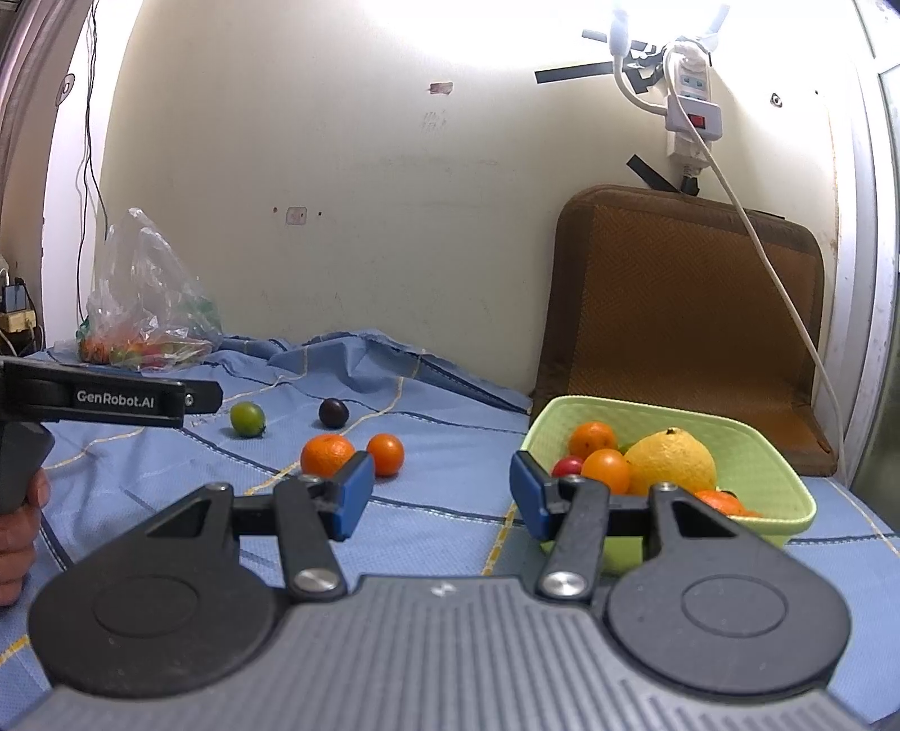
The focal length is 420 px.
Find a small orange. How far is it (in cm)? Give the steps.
Position in the image: (386, 447)
Opposite edges: (379, 434), (395, 474)
Apparent span = sqrt((395 - 379)^2 + (474 - 434)^2) = 43 px
Actual span ≈ 3.1 cm
Distance from the camera = focal length * actual span / apparent span = 420 * 3.1 / 43 = 30.3 cm
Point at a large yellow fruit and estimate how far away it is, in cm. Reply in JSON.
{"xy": [670, 455], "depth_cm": 21.1}
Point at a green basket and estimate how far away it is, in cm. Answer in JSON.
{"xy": [751, 468], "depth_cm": 23.8}
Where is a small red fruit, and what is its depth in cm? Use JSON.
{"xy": [570, 465], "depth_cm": 27.0}
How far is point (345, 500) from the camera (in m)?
0.096
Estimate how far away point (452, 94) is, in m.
0.460
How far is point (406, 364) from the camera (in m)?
0.530
